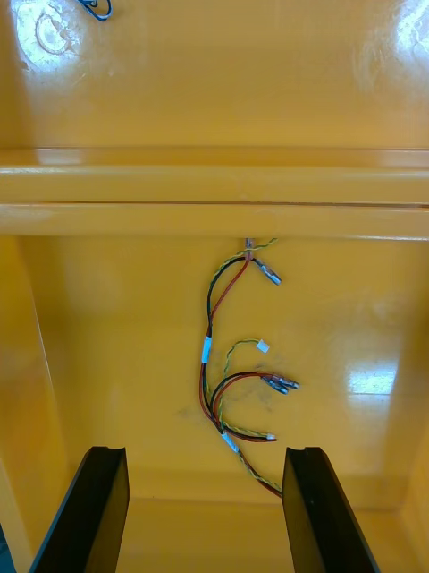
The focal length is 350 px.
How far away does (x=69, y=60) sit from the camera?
18.6 centimetres

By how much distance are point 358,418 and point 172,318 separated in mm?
167

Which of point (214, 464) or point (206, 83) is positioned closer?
point (206, 83)

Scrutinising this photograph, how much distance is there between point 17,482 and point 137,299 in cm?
14.7

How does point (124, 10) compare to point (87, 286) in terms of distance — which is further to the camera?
point (87, 286)

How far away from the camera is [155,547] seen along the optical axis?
28.8 centimetres

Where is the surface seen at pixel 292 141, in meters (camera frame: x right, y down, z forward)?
(0.048, -0.082, 0.197)

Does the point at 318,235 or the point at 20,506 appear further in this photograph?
the point at 20,506

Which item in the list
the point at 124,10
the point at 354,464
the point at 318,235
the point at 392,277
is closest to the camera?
the point at 318,235

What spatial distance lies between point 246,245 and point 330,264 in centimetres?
5.6

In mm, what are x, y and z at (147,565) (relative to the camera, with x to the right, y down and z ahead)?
(-48, 221, 277)

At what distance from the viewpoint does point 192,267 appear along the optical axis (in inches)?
9.03

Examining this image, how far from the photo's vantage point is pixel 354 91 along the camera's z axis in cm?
18.7

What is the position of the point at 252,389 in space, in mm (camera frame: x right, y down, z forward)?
(34, 78, 266)

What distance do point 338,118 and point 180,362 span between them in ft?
0.610

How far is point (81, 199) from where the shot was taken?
0.152 meters

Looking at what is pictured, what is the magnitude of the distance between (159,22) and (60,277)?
0.159 metres

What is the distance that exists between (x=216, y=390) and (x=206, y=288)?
0.273 ft

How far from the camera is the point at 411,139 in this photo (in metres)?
0.195

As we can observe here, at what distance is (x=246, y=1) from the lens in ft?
0.564

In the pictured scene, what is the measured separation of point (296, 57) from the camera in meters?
0.181

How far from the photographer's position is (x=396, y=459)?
0.292m

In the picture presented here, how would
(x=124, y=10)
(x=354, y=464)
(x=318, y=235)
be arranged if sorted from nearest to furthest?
(x=318, y=235)
(x=124, y=10)
(x=354, y=464)
